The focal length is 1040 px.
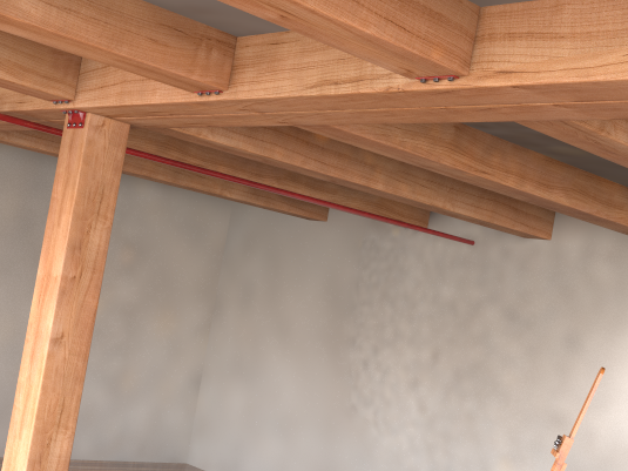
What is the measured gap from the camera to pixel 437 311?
10.2 metres

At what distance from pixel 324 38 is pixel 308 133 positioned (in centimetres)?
363

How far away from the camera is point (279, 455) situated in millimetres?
11503

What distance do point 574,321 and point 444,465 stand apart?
1.91 meters

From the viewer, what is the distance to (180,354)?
41.0 ft

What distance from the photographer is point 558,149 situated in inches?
257

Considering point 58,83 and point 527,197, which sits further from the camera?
point 527,197

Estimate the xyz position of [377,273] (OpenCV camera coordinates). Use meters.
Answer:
(0.66, 0.40, 10.92)

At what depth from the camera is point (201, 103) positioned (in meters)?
5.25

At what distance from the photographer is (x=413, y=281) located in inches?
415

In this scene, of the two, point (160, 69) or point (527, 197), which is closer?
point (160, 69)

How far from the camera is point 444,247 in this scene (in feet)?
33.9

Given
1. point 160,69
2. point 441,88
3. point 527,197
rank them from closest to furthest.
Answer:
point 441,88, point 160,69, point 527,197

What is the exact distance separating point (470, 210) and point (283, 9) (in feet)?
17.7

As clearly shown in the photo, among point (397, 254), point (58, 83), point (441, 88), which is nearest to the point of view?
point (441, 88)

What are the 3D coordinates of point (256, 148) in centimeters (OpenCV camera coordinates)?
(-39, -59, 705)

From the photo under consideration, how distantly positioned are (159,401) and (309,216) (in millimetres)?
2975

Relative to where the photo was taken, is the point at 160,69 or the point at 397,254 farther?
the point at 397,254

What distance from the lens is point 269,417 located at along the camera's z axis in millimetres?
11731

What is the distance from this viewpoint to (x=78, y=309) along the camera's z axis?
20.3 feet

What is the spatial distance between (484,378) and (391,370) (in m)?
1.16

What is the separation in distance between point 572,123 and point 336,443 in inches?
277

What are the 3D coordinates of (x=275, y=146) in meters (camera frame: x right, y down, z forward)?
(-0.27, -0.61, 7.16)
